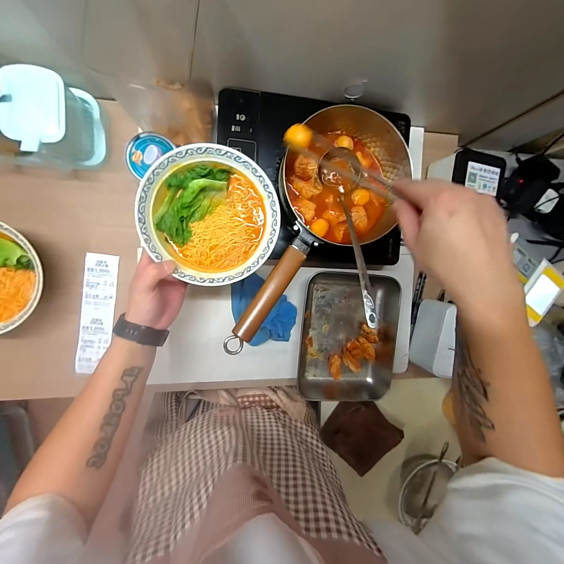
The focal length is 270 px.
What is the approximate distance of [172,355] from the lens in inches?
20.34

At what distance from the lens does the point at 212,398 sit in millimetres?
523

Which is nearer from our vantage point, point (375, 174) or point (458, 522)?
point (458, 522)

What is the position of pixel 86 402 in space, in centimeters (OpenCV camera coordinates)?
(-24.2, 14.9, 33.4)

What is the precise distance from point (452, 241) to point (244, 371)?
44.1 cm

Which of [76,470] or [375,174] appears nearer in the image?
[76,470]

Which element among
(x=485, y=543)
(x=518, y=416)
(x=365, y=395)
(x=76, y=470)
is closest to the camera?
(x=485, y=543)

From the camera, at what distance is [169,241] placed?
0.39 m

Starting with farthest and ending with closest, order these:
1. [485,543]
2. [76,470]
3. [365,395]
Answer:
[365,395], [76,470], [485,543]

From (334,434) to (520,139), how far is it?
0.81 metres

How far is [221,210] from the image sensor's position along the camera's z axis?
1.284 ft

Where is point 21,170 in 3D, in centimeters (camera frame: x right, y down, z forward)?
(-46.3, -19.8, 48.0)

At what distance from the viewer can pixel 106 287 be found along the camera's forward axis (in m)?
0.51

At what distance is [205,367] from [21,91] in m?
0.51

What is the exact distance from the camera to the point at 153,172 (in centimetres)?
35.2

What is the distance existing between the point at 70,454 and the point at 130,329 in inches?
5.86

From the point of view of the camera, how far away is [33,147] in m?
0.39

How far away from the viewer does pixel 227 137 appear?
1.492ft

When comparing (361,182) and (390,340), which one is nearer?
(361,182)

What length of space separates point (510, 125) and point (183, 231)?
0.67 m

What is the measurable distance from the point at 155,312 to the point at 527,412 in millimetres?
443

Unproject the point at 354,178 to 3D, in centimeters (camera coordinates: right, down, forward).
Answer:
(12.5, -18.0, 46.8)

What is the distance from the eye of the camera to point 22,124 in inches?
15.21
